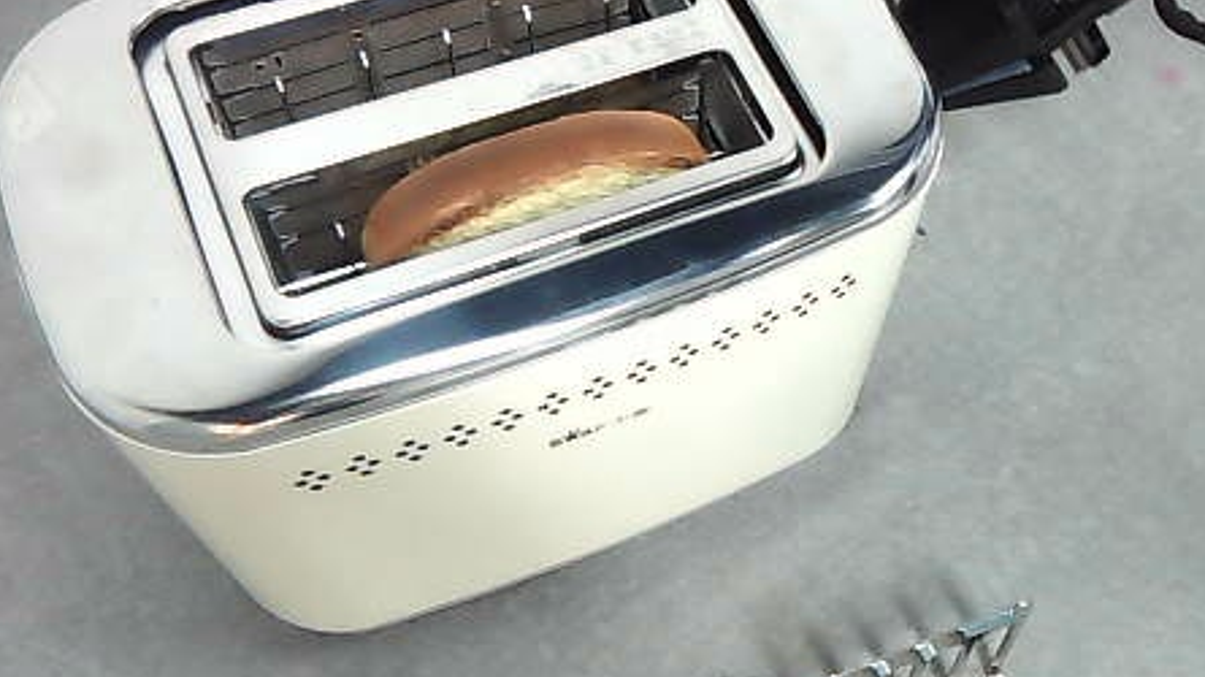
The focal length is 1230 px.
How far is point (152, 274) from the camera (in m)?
0.31
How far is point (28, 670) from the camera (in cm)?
44.6
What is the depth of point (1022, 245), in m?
0.55
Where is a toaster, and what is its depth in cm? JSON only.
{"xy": [391, 442], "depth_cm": 32.3}
